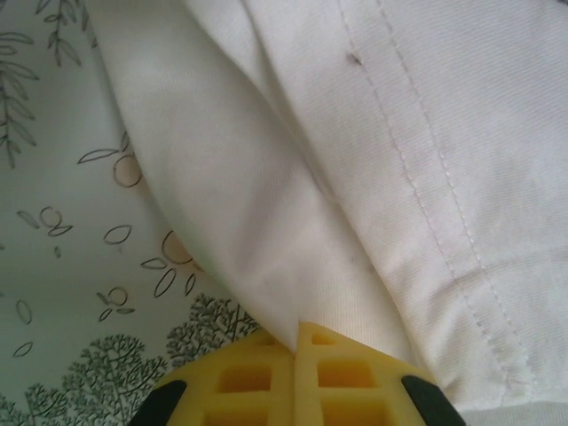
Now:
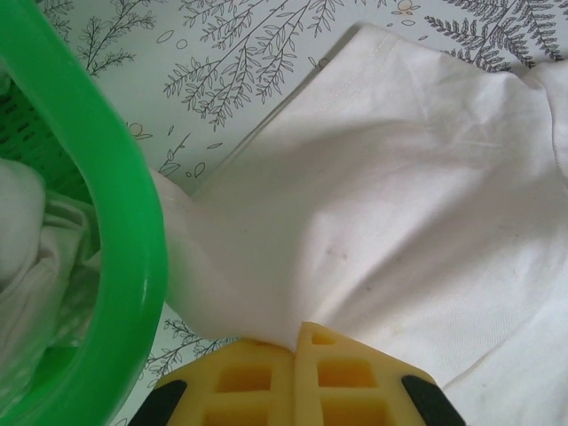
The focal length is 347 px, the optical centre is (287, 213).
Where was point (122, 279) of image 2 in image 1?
out of view
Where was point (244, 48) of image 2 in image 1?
out of view
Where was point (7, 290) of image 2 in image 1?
out of view
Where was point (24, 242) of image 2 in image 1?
out of view
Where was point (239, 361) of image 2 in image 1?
on the gripper
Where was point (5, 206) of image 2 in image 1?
out of view
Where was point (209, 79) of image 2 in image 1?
out of view
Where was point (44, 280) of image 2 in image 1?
out of view
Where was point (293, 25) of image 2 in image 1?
out of view
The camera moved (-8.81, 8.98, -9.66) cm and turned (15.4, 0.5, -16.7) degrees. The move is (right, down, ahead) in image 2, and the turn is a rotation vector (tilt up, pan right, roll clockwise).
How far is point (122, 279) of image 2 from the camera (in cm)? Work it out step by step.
Same point in image 1: out of view, so can't triangulate
Depth ≈ 8.6 cm
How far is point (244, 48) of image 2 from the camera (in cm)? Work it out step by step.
Same point in image 1: out of view, so can't triangulate
Depth ≈ 19.4 cm
